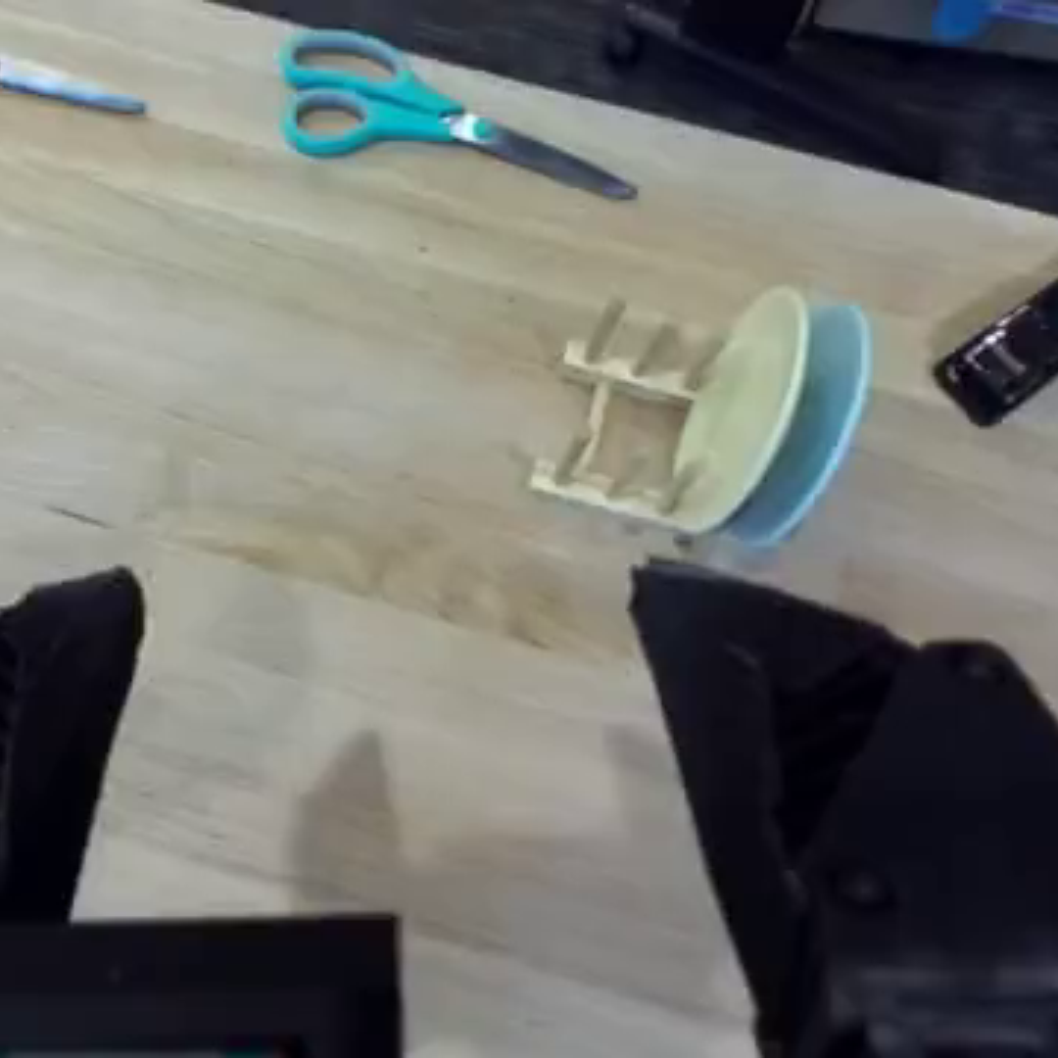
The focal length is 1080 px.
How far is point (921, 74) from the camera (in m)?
1.78
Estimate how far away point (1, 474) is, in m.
0.53
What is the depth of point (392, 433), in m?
0.54
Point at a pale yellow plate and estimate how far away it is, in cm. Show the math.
Location: (742, 409)
Edge pixels: (683, 530), (801, 293)
Span in the image = √((801 − 683)² + (530 − 293)²) = 265 px
True span ≈ 12.0 cm
Depth = focal length × true span ÷ span in the image = 1080 × 12.0 ÷ 265 = 48.9 cm
